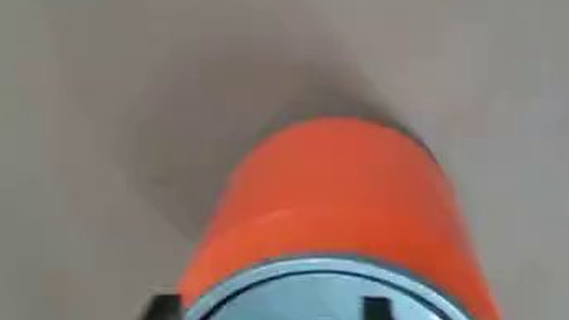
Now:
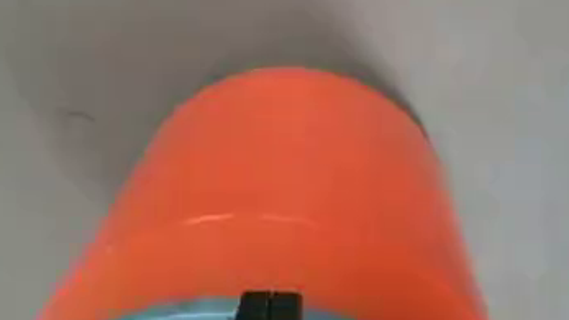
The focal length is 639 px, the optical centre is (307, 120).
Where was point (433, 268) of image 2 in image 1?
[432, 234]
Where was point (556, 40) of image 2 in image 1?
[526, 69]
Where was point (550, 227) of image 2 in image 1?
[551, 220]
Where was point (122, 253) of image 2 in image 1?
[222, 247]
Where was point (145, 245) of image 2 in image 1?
[236, 240]
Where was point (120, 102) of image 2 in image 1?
[194, 162]
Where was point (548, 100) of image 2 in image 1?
[529, 117]
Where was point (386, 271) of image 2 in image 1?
[397, 235]
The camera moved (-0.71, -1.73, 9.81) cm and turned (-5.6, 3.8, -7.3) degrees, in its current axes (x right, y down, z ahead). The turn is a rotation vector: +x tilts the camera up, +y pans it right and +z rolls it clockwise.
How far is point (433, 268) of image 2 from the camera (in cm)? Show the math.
Match in image 1: (432, 234)
Lens distortion: small
Without the rotation = (432, 234) rotated by (5.6, -3.8, 7.3) degrees = (376, 182)
Disparity in y = 182 - 268 = -86 px
Pixels from centre = 182 - 120 = 62 px
Depth = (focal length · move down - pixels from centre · move ahead) / disparity = (639 · (-1.73) - 62 · 9.81) / (-86) = (-1105.47 - 608.22) / (-86) = -1713.69 / (-86) = 19.9 cm
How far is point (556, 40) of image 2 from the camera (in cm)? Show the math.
Match in image 1: (526, 69)
Lens distortion: small
Without the rotation = (526, 69) rotated by (5.6, -3.8, 7.3) degrees = (490, 33)
Disparity in x = 490 - 556 = -66 px
Pixels from centre = 490 - 307 = 183 px
Depth = (focal length · move right - pixels from centre · move ahead) / disparity = (639 · (-0.71) - 183 · 9.81) / (-66) = (-453.69 - 1795.23) / (-66) = -2248.92 / (-66) = 34.1 cm
